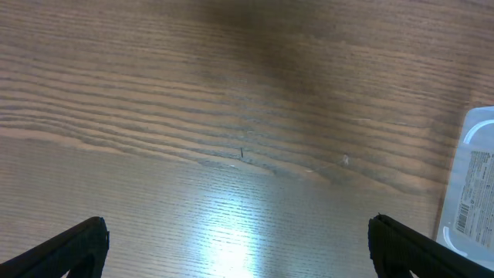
Along where the gripper points, the separation between its tips and the container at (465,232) is 100 millimeters.
Pointing the TCP at the container means moving it in the image down.
The left-right offset of the container with respect to the end effector is 203 millimeters to the right.
